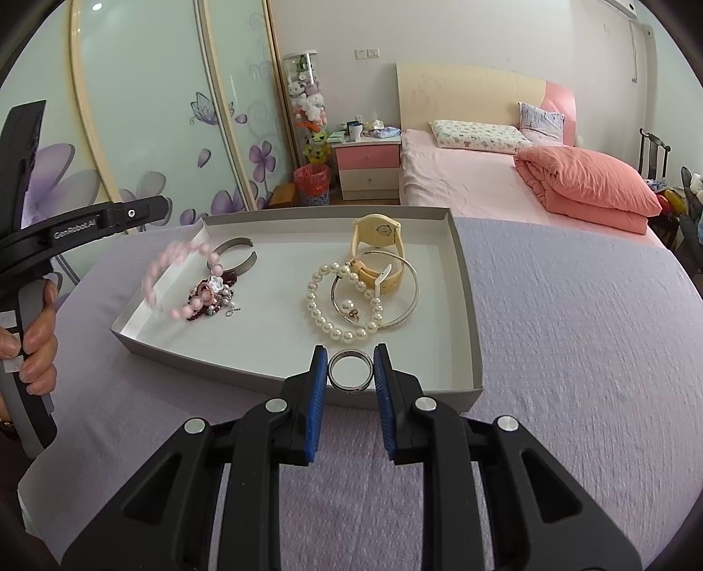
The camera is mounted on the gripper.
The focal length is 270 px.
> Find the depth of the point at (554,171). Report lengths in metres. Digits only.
0.776
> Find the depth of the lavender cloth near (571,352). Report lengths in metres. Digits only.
0.165
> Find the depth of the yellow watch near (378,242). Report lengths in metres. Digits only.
0.270
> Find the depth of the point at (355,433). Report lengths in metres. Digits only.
0.153
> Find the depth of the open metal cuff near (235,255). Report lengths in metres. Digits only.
0.310
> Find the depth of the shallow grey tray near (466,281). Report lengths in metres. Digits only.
0.199
